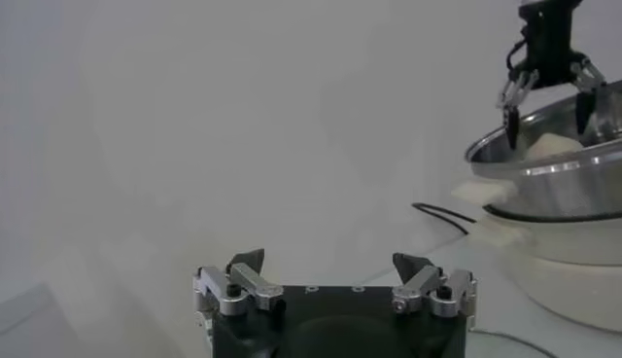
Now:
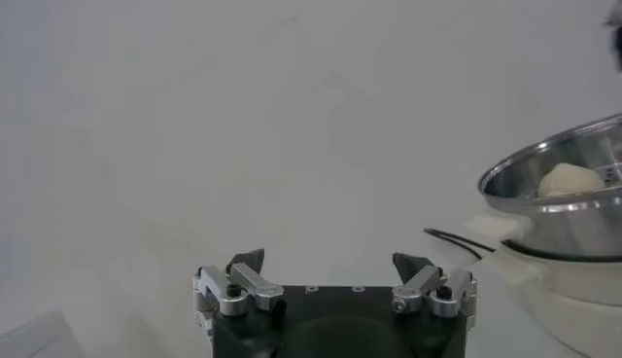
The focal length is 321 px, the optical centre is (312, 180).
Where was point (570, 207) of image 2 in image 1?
[551, 169]
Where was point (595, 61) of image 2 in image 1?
[583, 38]
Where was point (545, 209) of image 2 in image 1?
[529, 172]
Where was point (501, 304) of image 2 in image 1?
[484, 274]
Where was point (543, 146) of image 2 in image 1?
[531, 119]
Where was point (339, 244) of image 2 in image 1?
[328, 218]
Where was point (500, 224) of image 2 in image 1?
[484, 189]
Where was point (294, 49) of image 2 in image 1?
[283, 19]
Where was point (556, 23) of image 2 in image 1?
out of view
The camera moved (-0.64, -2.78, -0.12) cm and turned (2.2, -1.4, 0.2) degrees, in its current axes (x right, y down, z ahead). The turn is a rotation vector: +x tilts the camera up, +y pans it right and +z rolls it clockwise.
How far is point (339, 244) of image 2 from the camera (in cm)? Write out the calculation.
Same point in image 1: (328, 218)
Lens distortion: small
Without the rotation = (328, 218) rotated by (-2.2, 1.4, -0.2) degrees = (336, 231)
Disparity in y = 231 - 244 = -13 px
Pixels from centre = 231 - 180 = 51 px
Depth = (focal length * move down - pixels from centre * move ahead) / disparity = (321 * (-2.78) - 51 * (-0.12)) / (-13) = (-892.38 - (-6.12)) / (-13) = -886.26 / (-13) = 68.2 cm
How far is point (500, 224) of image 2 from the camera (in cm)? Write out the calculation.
Same point in image 1: (484, 189)
Lens distortion: small
Without the rotation = (484, 189) rotated by (-2.2, 1.4, -0.2) degrees = (495, 201)
Disparity in y = 201 - 224 = -23 px
Pixels from centre = 201 - 180 = 21 px
Depth = (focal length * move down - pixels from centre * move ahead) / disparity = (321 * (-2.78) - 21 * (-0.12)) / (-23) = (-892.38 - (-2.52)) / (-23) = -889.86 / (-23) = 38.7 cm
